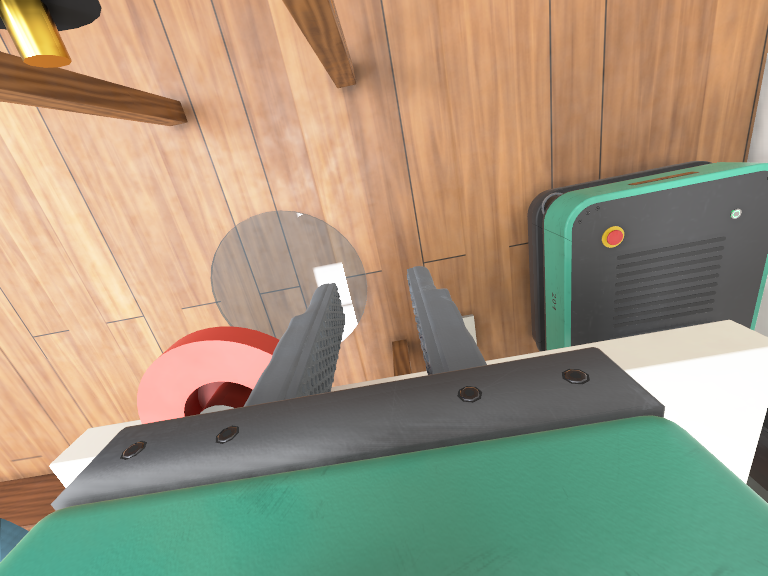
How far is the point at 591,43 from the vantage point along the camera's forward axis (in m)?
0.819

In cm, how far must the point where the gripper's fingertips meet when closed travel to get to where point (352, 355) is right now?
98.3

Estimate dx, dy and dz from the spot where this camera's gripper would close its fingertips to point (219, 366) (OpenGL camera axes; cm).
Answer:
(-9.8, -4.5, -2.4)

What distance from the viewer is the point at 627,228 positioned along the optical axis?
28.74 inches

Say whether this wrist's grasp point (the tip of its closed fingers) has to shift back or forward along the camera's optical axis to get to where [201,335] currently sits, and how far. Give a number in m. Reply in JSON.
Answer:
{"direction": "forward", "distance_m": 0.024}

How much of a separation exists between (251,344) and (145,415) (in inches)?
3.68

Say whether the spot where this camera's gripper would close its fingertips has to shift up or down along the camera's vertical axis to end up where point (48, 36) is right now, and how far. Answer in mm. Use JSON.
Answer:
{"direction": "up", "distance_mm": 107}

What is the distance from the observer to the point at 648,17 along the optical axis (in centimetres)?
80.1

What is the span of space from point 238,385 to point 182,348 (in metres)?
0.045

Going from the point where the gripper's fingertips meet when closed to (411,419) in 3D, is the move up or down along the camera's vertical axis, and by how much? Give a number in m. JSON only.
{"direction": "down", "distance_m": 0.021}

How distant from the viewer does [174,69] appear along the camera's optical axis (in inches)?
32.69

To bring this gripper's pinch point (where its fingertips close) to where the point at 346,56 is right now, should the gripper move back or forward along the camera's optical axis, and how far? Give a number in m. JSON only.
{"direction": "forward", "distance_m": 0.425}

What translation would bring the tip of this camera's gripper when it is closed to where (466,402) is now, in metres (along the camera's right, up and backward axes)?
(0.021, -0.018, 0.121)

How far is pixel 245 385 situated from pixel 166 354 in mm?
51

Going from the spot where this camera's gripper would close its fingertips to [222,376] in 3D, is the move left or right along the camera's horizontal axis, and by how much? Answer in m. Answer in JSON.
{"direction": "left", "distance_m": 0.098}

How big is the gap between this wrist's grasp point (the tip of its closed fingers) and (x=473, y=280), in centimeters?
90.2

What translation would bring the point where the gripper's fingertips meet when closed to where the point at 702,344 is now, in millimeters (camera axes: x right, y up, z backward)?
(238, -37, -59)

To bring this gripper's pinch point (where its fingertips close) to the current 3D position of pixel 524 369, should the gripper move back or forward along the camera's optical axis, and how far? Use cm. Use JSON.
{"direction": "back", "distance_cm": 11.6}

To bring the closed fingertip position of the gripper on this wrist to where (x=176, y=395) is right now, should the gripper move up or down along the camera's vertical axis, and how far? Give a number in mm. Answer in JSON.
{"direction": "down", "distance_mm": 66}

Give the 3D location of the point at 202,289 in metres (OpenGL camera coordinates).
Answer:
(-0.567, -0.005, -1.044)
